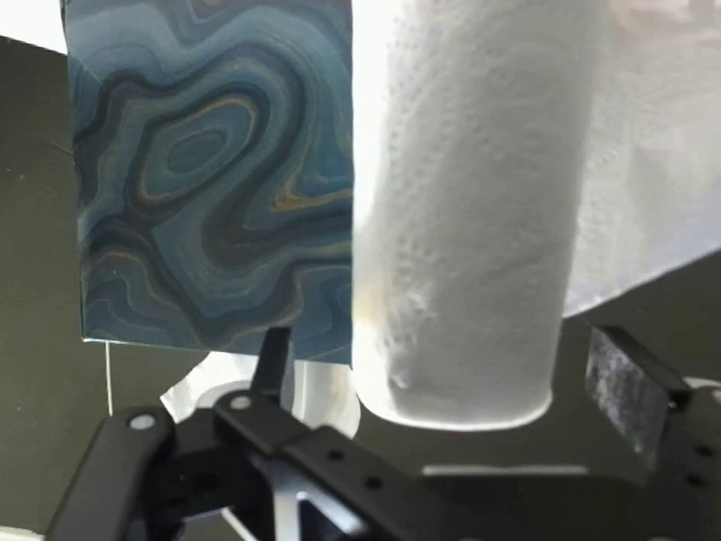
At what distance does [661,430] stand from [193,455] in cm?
10.3

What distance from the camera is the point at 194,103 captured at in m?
0.18

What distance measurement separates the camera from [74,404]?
1.241 ft

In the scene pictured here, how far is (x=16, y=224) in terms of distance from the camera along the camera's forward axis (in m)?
0.36

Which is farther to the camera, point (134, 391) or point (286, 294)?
point (134, 391)

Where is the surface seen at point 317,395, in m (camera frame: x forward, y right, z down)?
(0.244, -0.019, 0.056)

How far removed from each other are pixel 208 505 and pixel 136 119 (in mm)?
134

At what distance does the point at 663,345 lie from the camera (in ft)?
1.00

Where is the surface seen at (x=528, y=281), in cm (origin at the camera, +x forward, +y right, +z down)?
(12.0, 3.6, 0.2)

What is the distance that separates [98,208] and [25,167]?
208mm

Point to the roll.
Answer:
(466, 226)

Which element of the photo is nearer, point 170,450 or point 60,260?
point 170,450

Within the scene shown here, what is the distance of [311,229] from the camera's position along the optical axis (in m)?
0.18

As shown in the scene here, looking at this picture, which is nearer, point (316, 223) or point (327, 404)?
point (316, 223)

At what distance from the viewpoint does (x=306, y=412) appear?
24.2 cm

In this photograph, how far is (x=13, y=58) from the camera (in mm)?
341

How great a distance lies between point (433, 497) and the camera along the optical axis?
0.08 metres

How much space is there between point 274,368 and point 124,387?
28.6 cm
